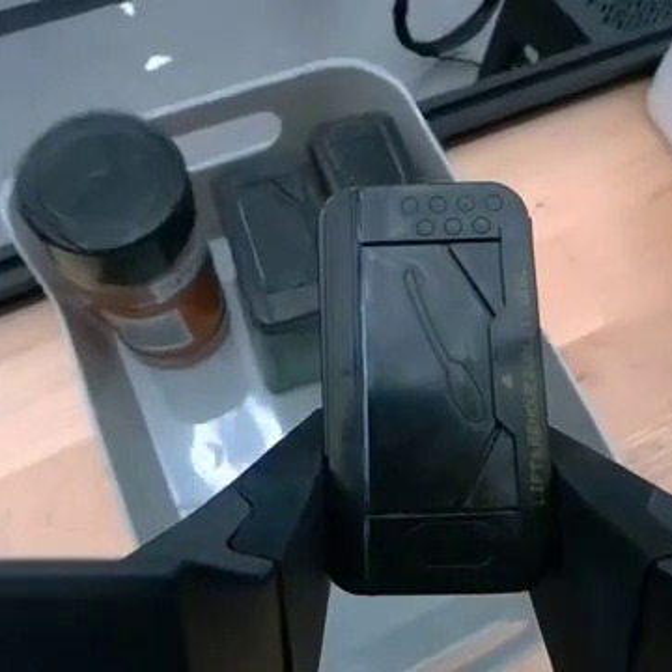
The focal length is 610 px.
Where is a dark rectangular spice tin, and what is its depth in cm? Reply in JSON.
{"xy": [424, 355], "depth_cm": 8.1}
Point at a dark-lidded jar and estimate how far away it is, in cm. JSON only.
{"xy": [105, 206], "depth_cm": 15.6}
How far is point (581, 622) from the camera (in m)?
0.073
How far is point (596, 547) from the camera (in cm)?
6.9
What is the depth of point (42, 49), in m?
1.308
